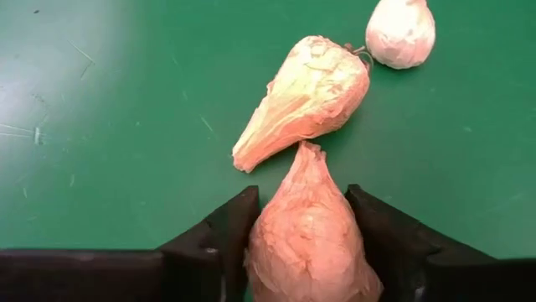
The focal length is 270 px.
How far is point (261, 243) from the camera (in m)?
0.080
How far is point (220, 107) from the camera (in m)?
0.132
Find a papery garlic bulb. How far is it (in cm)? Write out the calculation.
Position in the image: (400, 28)
Endpoints: (366, 34), (435, 34)
Span in the image = 435 − 366 = 69 px
Physical span ≈ 3.0 cm
Depth = focal length × physical span ÷ span in the image = 270 × 3.0 ÷ 69 = 11.7 cm
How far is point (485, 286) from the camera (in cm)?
4.1
